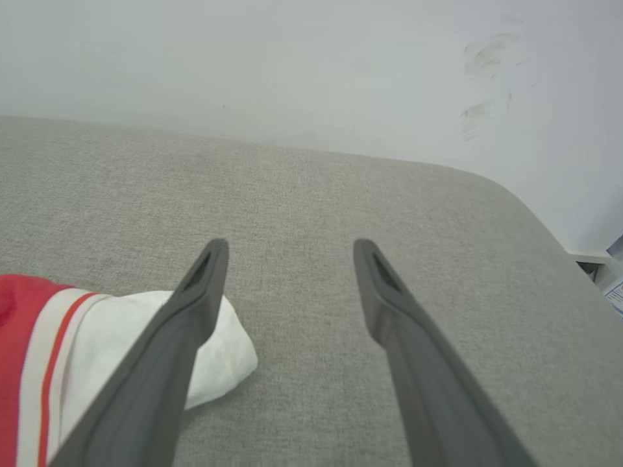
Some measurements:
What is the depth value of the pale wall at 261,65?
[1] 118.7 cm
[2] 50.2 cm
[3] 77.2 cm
[2]
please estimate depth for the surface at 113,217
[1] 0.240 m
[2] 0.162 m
[1]
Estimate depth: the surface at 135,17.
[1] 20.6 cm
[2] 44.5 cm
[2]
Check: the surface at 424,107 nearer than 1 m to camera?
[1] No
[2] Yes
[2]
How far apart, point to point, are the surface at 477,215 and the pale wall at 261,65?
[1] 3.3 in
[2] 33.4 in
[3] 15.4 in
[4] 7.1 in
[3]
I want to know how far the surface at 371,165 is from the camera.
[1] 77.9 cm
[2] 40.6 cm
[2]
